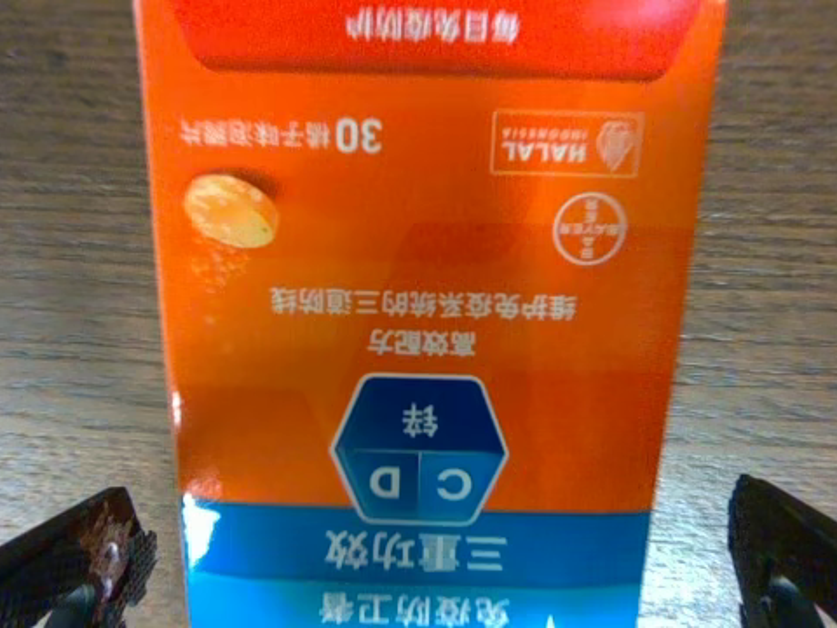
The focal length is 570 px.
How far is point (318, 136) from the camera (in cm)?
6.7
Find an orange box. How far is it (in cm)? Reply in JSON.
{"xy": [424, 159], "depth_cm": 6.7}
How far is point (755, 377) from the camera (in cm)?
11.2
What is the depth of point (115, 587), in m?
0.084
